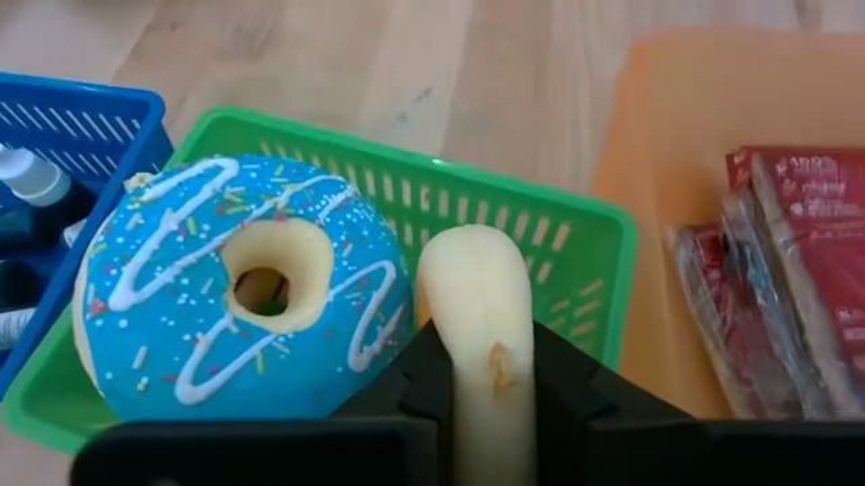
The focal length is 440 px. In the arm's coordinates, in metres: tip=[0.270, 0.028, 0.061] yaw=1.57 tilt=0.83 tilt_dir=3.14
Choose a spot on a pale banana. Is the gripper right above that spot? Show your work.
Pale banana: at (475, 354)
Spot straight below the gripper: (476, 323)
Gap right in the picture ~ -0.003 m
Gap up in the picture ~ -0.015 m
Picture right, in the arm's axes = (cos(yaw), sin(yaw)) = (cos(1.57), sin(1.57)) = (0.001, 1.000)
Picture up, in the arm's axes = (-sin(yaw), cos(yaw)) = (-1.000, 0.001)
Move = gap right * picture right + gap up * picture up = -0.003 * (0.001, 1.000) + (-0.015) * (-1.000, 0.001) = (0.015, -0.003) m
New position = tip + move = (0.270, 0.028) + (0.015, -0.003) = (0.285, 0.025) m
Length of the move = sqrt(0.015**2 + (-0.003)**2) = 0.015 m
Lined up (within 0.02 m)? 0.015 < 0.02, so yes
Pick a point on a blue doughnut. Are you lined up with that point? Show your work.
Blue doughnut: at (237, 292)
Spot straight below the gripper: (476, 323)
Gap right in the picture ~ -0.060 m
Gap up in the picture ~ 0.007 m
Picture right, in the arm's axes = (cos(yaw), sin(yaw)) = (cos(1.57), sin(1.57)) = (0.001, 1.000)
Picture up, in the arm's axes = (-sin(yaw), cos(yaw)) = (-1.000, 0.001)
Move = gap right * picture right + gap up * picture up = -0.060 * (0.001, 1.000) + 0.007 * (-1.000, 0.001) = (-0.007, -0.060) m
New position = tip + move = (0.270, 0.028) + (-0.007, -0.060) = (0.263, -0.032) m
Length of the move = sqrt((-0.007)**2 + (-0.060)**2) = 0.060 m
Lined up (within 0.02 m)? 0.060 >= 0.02, so no
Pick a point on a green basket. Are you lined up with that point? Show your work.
Green basket: at (575, 250)
Spot straight below the gripper: (476, 323)
Gap right in the picture ~ 0.037 m
Gap up in the picture ~ 0.034 m
Picture right, in the arm's axes = (cos(yaw), sin(yaw)) = (cos(1.57), sin(1.57)) = (0.001, 1.000)
Picture up, in the arm's axes = (-sin(yaw), cos(yaw)) = (-1.000, 0.001)
Move = gap right * picture right + gap up * picture up = 0.037 * (0.001, 1.000) + 0.034 * (-1.000, 0.001) = (-0.034, 0.037) m
New position = tip + move = (0.270, 0.028) + (-0.034, 0.037) = (0.236, 0.065) m
Length of the move = sqrt((-0.034)**2 + 0.037**2) = 0.050 m
Lined up (within 0.02 m)? 0.050 >= 0.02, so no
